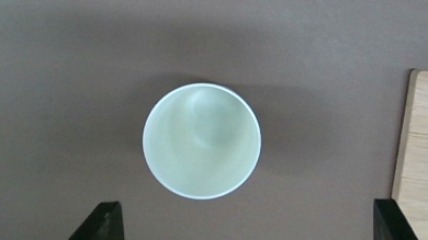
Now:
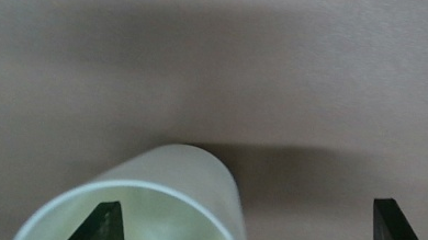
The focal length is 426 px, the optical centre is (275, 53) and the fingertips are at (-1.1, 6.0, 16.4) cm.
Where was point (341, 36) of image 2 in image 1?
[307, 22]
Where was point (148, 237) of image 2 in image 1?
[194, 138]
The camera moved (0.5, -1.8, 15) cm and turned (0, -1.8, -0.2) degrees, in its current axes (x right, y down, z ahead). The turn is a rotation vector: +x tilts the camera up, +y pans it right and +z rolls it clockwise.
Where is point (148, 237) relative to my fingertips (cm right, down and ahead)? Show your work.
In image 1: (194, 138)
Lens distortion: small
With the camera's turn undone = (194, 138) rotated by (0, 1.8, 0.2) degrees = (207, 137)
Disparity in y = 137 - 237 = -100 px
Pixels from centre = 137 - 53 = 84 px
Depth = (focal length * move down - pixels from centre * move ahead) / disparity = (426 * (-1.8) - 84 * 15) / (-100) = (-766.8 - 1260) / (-100) = -2026.8 / (-100) = 20.3 cm
Right of the camera = (x - centre x) * depth / focal length = (148 - 275) * 20.3 / 426 = -6.1 cm
Down from the camera = (y - centre y) * depth / focal length = (237 - 53) * 20.3 / 426 = 8.8 cm
From the fingertips = (right, down, depth) - fingertips = (-6.1, 8.8, 20.3) - (-1.1, 6.0, 16.4) = (-5.0, 2.8, 3.9) cm
Between the fingers? no
